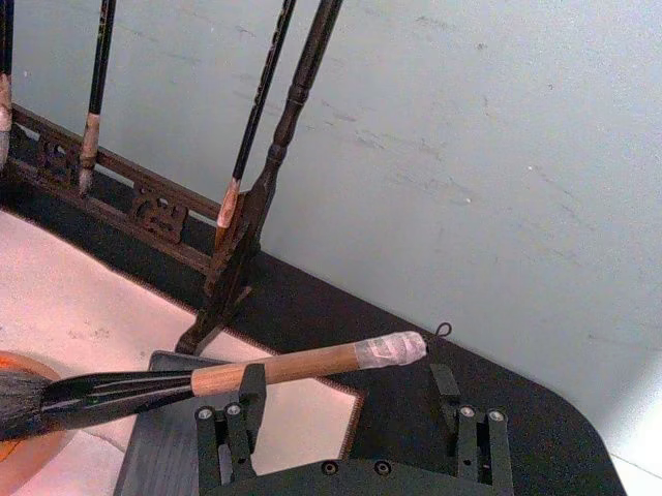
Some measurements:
Q1. Along the viewing direction, how far away is pixel <539, 24>? Measure in inches. Digits only.
A1. 13.5

Q2. What's the straight distance from pixel <572, 366> over to pixel <166, 305>? Measure in inches. Digits only.
A2. 16.7

Q3. Which is farther out, pixel <73, 32> or pixel <166, 305>?
A3. pixel <73, 32>

Q4. How far is pixel <503, 346> from me, looking through this camera? Measure in inches. Digits only.
A4. 17.9

Q5. Work out how far pixel <572, 366> is from the camera's viewpoint. Measure in inches. Digits only.
A5. 17.4

Q6. Estimate the camera's range to pixel <160, 78>. Measure in inches. Digits only.
A6. 18.0

Q7. quick q: pixel <605, 158> under 30 in from the cam?
A7. Yes

